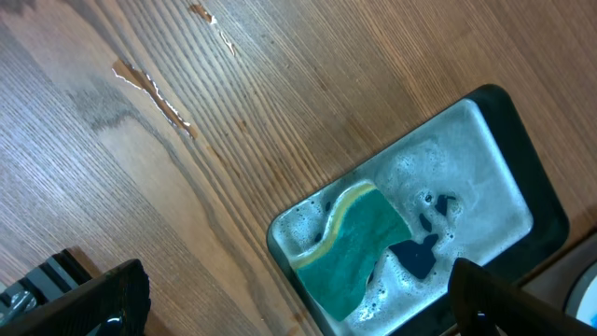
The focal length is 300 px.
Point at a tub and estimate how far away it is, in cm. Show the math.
Pixel: (505, 160)
Opposite edges: (308, 306), (538, 160)
Apparent size = √((538 − 308)² + (306 − 160)²) = 272 px
Physical size ≈ 30.2 cm
Depth = focal length × physical size / apparent size = 300 × 30.2 / 272 = 33.3 cm
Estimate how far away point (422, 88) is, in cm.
31.7
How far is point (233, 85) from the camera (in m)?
0.288
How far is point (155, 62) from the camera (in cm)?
27.7
